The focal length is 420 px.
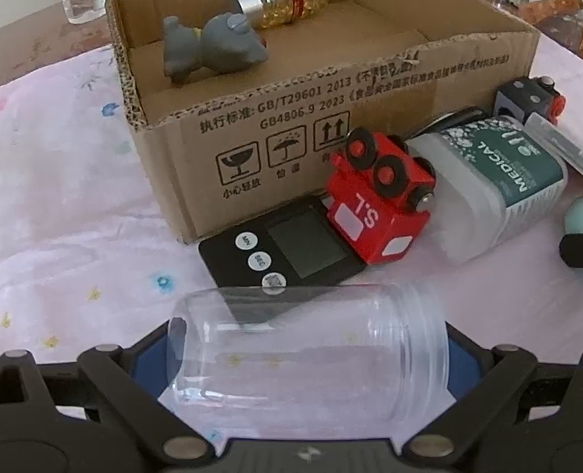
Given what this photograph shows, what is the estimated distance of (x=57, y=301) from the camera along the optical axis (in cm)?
18.6

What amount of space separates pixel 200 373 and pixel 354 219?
0.102 m

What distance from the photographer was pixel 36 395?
0.070 m

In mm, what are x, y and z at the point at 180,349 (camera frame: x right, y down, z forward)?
(-34, 35, 123)

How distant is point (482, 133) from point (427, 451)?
7.24 inches

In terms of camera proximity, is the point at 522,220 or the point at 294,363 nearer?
the point at 294,363

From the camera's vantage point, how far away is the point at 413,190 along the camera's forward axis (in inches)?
6.78

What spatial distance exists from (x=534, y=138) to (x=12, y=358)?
253 mm

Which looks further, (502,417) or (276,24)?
(276,24)

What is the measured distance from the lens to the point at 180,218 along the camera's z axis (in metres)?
0.190

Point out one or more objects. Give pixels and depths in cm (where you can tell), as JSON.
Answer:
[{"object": "black scale", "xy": [279, 246], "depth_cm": 19.8}, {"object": "red toy train", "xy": [381, 197], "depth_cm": 17.9}, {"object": "cardboard box", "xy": [291, 140], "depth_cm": 18.7}, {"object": "grey toy", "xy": [212, 44], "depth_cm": 25.4}, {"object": "clear plastic jar", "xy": [308, 348]}]

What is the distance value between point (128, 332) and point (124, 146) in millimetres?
138

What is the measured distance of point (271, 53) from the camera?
30.8cm

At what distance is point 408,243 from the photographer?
191mm

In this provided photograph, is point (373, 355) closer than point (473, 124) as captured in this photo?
Yes

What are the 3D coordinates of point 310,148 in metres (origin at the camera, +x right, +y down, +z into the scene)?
(0.009, -0.042, 0.197)

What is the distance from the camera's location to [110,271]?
0.199 m

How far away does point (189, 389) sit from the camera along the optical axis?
121 mm
